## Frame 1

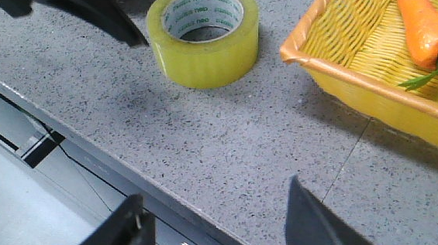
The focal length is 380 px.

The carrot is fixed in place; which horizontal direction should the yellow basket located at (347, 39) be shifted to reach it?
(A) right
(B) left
A

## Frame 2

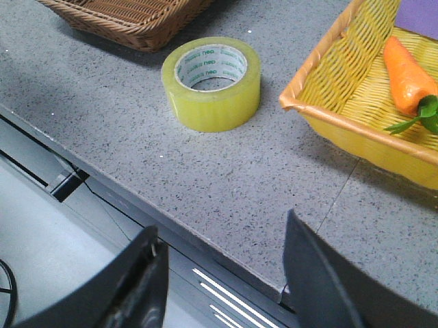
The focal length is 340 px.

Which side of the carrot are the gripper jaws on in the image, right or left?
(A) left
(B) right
A

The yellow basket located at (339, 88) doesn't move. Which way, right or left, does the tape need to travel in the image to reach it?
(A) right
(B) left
A

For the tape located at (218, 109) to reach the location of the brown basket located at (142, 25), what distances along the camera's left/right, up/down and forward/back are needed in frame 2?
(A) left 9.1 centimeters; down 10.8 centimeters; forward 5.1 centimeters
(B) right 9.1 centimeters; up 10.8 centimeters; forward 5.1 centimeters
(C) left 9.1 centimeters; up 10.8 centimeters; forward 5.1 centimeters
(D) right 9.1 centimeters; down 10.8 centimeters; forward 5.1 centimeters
C

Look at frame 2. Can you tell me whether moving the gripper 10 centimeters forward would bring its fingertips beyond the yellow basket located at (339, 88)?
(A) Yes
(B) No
B

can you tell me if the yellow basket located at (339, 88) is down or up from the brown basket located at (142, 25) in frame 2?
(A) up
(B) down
B

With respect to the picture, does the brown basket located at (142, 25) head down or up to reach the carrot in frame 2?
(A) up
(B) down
B

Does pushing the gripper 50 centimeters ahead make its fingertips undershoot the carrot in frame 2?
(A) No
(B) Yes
A

